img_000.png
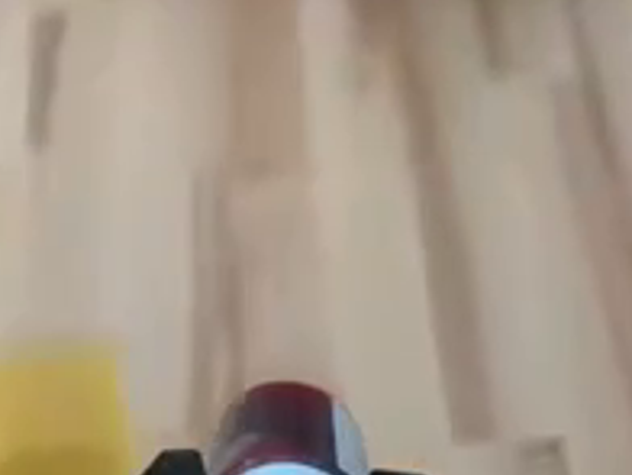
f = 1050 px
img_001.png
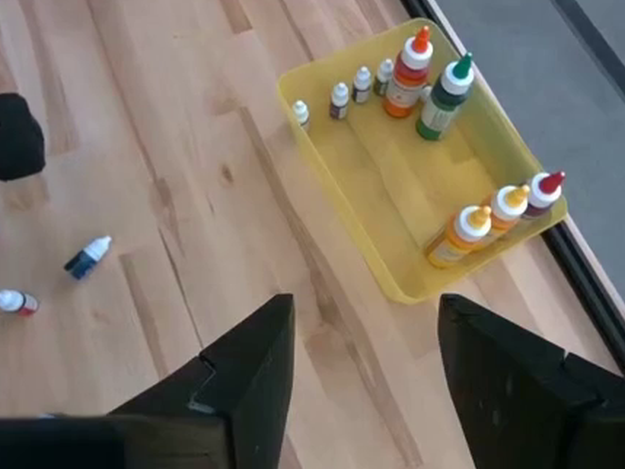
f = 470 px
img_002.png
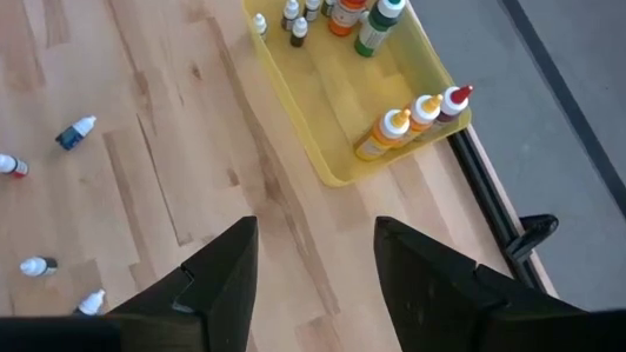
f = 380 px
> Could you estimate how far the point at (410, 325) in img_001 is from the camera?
454 mm.
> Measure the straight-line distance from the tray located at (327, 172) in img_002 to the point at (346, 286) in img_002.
134 mm.
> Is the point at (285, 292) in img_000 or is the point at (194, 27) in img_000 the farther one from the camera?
The point at (194, 27) in img_000.
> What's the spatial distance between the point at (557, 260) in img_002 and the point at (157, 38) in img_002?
1550 mm.
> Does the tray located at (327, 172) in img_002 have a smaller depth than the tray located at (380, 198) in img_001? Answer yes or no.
Yes.
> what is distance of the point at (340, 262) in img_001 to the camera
472 mm.
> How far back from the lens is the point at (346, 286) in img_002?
444 mm.
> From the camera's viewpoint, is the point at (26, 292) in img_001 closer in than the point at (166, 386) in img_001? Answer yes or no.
No.
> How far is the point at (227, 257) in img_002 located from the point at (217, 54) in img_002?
449 mm.
